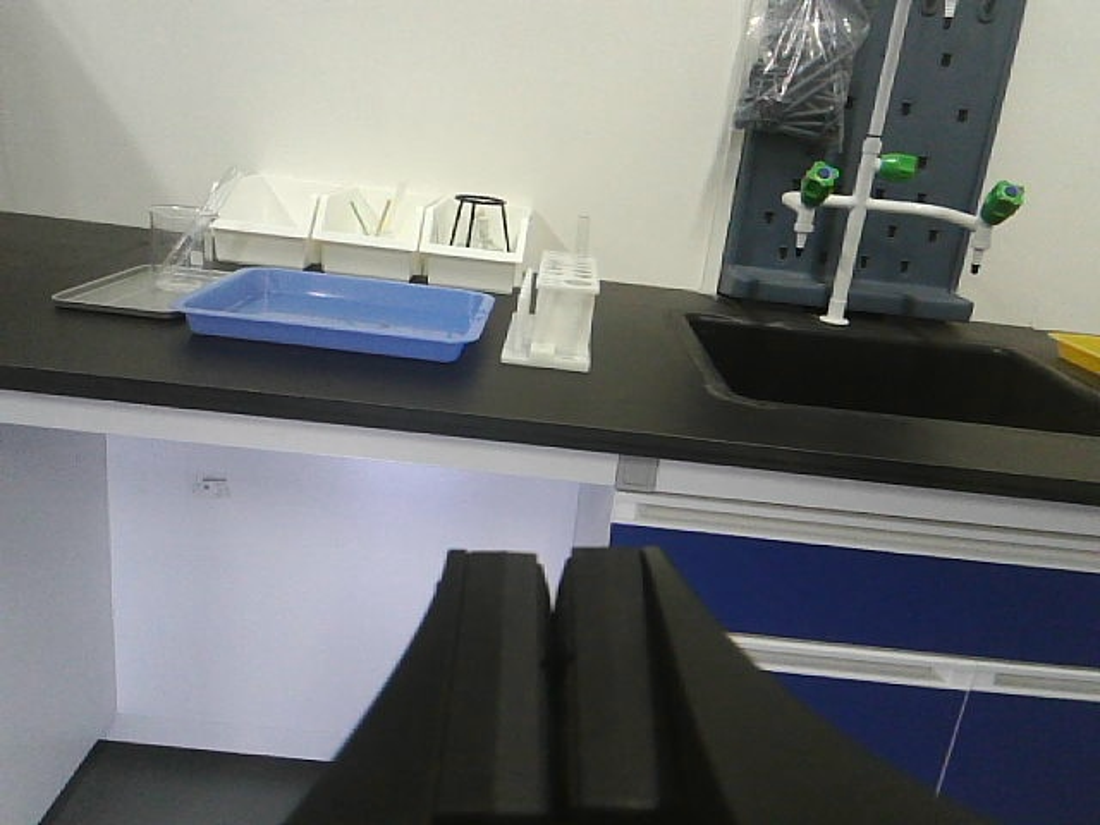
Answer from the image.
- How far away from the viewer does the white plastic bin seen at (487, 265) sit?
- Maybe 126.3 cm.
